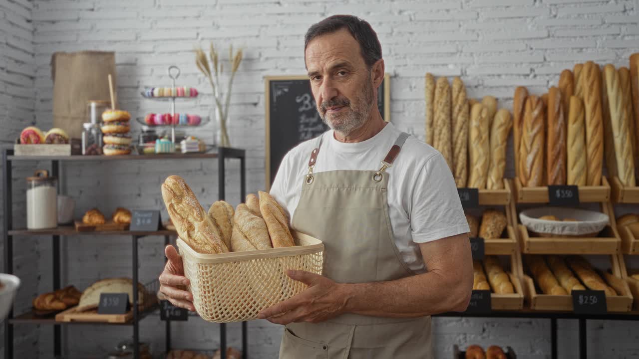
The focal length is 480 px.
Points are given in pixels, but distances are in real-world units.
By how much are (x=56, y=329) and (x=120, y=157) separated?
138 centimetres

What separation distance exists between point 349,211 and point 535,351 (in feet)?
7.39

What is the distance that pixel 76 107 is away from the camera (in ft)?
10.3

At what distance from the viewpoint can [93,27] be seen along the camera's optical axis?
11.0ft

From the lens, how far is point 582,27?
118 inches

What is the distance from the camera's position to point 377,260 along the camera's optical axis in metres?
1.41

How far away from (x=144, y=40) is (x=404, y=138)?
97.6 inches

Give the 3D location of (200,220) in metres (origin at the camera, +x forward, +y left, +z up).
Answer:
(1.35, 0.33, -0.11)

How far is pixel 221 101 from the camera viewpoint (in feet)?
10.7

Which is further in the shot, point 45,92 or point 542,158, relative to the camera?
point 45,92

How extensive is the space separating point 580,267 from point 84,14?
3.58 m

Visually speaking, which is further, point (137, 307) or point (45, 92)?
point (45, 92)

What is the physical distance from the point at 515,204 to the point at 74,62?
2.95 m

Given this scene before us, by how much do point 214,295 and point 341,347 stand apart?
1.49 feet

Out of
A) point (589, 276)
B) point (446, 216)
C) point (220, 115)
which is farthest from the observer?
point (220, 115)

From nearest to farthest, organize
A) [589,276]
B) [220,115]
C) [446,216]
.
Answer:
[446,216], [589,276], [220,115]

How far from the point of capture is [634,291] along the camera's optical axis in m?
2.59

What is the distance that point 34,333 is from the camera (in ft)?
11.0

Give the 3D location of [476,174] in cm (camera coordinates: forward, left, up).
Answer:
(285, -92, 3)

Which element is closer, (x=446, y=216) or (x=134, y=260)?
(x=446, y=216)

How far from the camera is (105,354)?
3342 mm

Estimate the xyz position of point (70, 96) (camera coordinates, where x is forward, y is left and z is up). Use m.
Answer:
(3.13, 1.61, 0.54)

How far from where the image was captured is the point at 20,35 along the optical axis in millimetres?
3242
